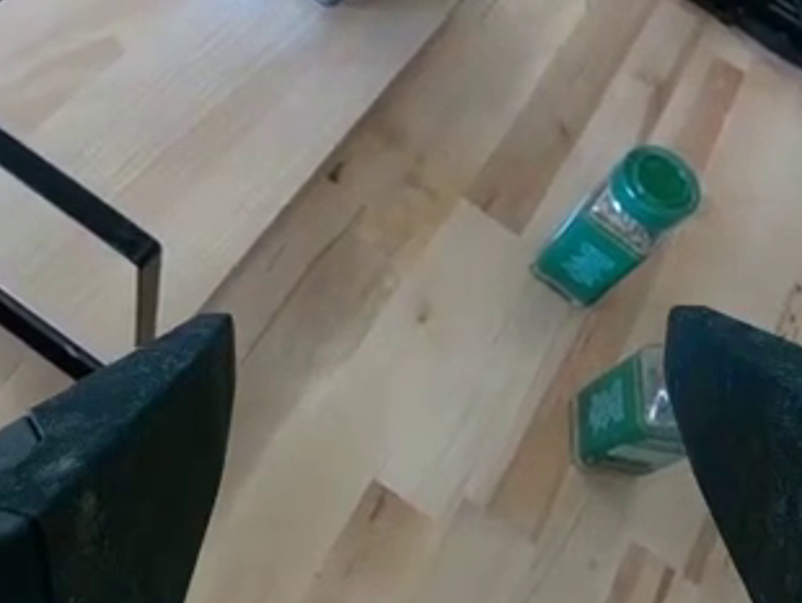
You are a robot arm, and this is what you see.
> If the image is split into two equal columns numbered 0 and 1 from the left, which holds the dark-lidded spice jar seen at (645, 200), column 0 or column 1?
Column 1.
> The dark-lidded spice jar seen at (645, 200) should sit in the middle of the final image. Trimming is not allowed, only adding canvas: which side, right or left?
Right.
